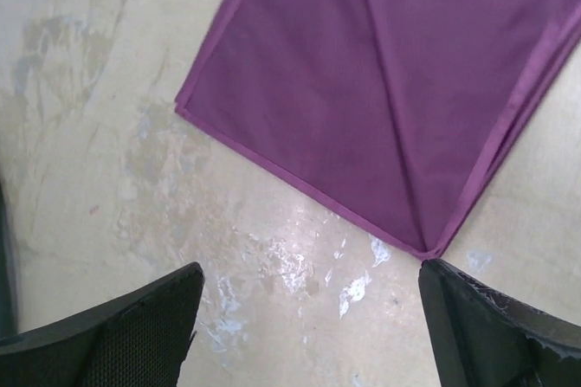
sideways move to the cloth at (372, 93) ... Right: 3.4 centimetres.
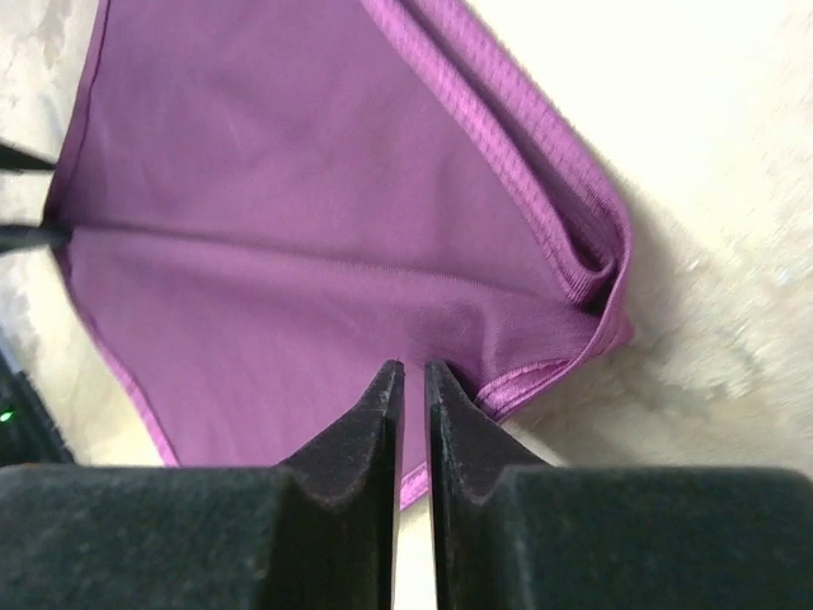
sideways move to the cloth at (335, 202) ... Left: 2.5 centimetres.
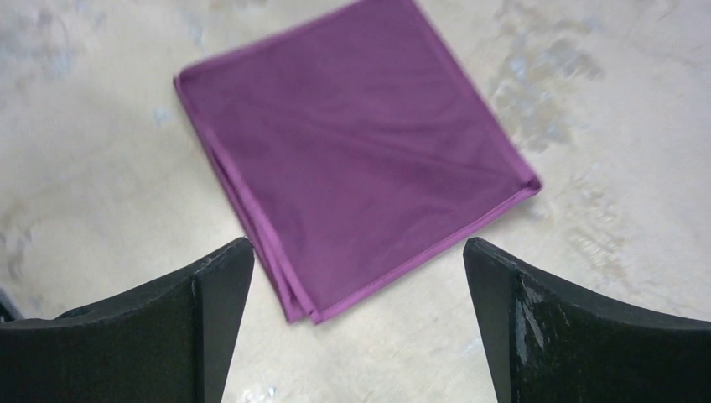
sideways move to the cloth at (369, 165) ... Right: 0.8 centimetres.
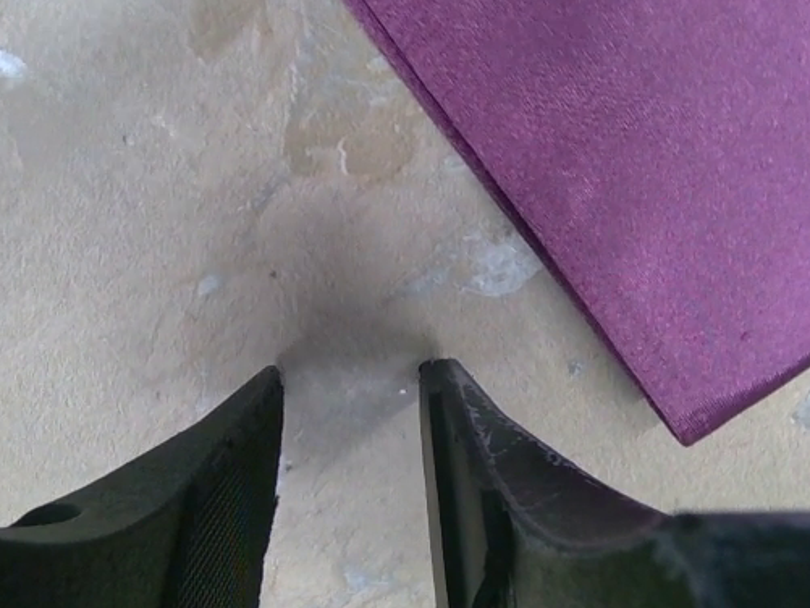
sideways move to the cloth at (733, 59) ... Right: 7.1 centimetres.
